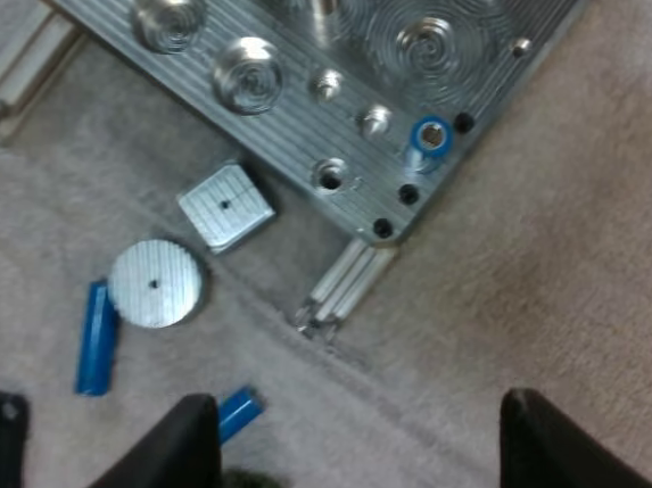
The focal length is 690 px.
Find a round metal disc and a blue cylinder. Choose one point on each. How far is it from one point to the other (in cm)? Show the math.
Round metal disc: at (156, 278), depth ≈ 38.2 cm
Blue cylinder: at (100, 323), depth ≈ 39.5 cm
Gap in the image plane ≈ 4.3 cm
Depth gap = 39.5 - 38.2 = 1.3 cm
Total distance = sqrt(gap in the image plane^2 + depth gap^2) = sqrt(4.3^2 + 1.3^2) = 4.5 cm
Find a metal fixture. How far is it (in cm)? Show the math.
Location: (227, 208)
Opposite edges: (195, 228), (255, 187)
Size in the image = sqrt((255 - 195)^2 + (228 - 187)^2) = 73 px
Real size ≈ 4.0 cm
Depth = focal length * real size / size in the image = 690 * 4.0 / 73 = 37.8 cm
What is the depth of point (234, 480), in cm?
38.6
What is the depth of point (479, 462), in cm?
39.4
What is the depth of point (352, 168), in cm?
35.0
